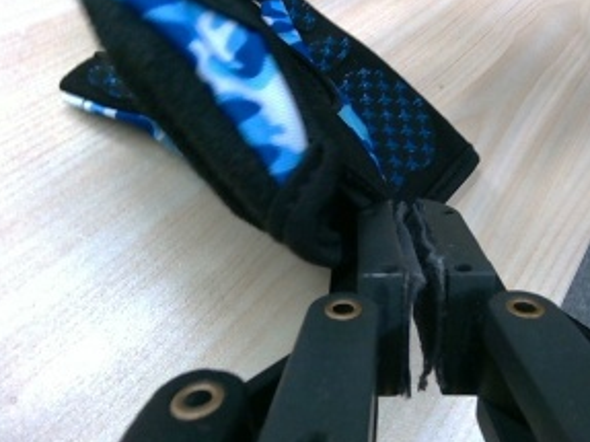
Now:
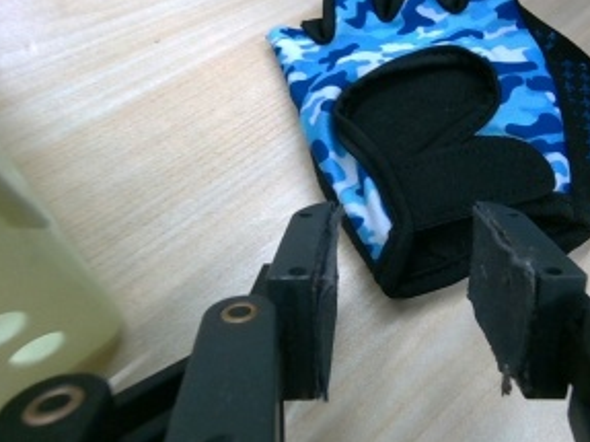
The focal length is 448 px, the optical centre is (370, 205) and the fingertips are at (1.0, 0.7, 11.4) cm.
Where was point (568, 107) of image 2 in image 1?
[367, 123]
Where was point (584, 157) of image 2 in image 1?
[390, 179]
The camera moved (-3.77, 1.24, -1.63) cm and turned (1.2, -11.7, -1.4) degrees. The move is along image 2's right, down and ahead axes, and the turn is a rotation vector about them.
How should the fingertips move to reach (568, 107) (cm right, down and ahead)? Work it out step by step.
Same point in image 1: (367, 123)
Lens distortion: small
Without the rotation = (367, 123) rotated by (-1.2, 11.7, 1.4) degrees = (461, 132)
Shift in x = 461 − 568 = -107 px
Pixels from centre = 461 − 370 = 91 px
Depth = (focal length × move right − pixels from centre × move ahead) / shift = (448 × (-3.77) − 91 × (-1.63)) / (-107) = (-1688.96 − (-148.33)) / (-107) = -1540.63 / (-107) = 14.4 cm
Right of the camera = (x − centre x) × depth / focal length = (568 − 370) × 14.4 / 448 = 6.4 cm
Down from the camera = (y − centre y) × depth / focal length = (107 − 205) × 14.4 / 448 = -3.1 cm
From the fingertips = (right, down, depth) − fingertips = (6.4, -3.1, 14.4) − (1.0, 0.7, 11.4) = (5.4, -3.8, 3.0) cm
Between the fingers? no
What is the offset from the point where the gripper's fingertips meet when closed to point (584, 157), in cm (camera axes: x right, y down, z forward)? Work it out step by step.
Same point in image 1: (390, 179)
Lens distortion: small
Without the rotation = (390, 179) rotated by (-1.2, 11.7, 1.4) degrees = (484, 189)
Shift in x = 484 − 584 = -100 px
Pixels from centre = 484 − 370 = 114 px
Depth = (focal length × move right − pixels from centre × move ahead) / shift = (448 × (-3.77) − 114 × (-1.63)) / (-100) = (-1688.96 − (-185.82)) / (-100) = -1503.14 / (-100) = 15.0 cm
Right of the camera = (x − centre x) × depth / focal length = (584 − 370) × 15.0 / 448 = 7.2 cm
Down from the camera = (y − centre y) × depth / focal length = (157 − 205) × 15.0 / 448 = -1.6 cm
From the fingertips = (right, down, depth) − fingertips = (7.2, -1.6, 15.0) − (1.0, 0.7, 11.4) = (6.2, -2.3, 3.6) cm
Between the fingers? no
